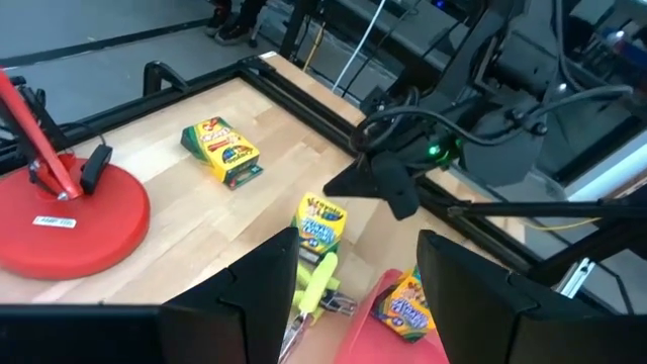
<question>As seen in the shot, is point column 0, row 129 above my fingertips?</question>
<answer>yes</answer>
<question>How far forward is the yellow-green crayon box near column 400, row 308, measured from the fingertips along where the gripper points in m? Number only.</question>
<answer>0.244</answer>
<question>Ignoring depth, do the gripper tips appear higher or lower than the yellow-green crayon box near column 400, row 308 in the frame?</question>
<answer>higher</answer>
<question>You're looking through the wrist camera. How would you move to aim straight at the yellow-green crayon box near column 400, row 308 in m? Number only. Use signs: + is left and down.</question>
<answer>-0.084, +0.237</answer>
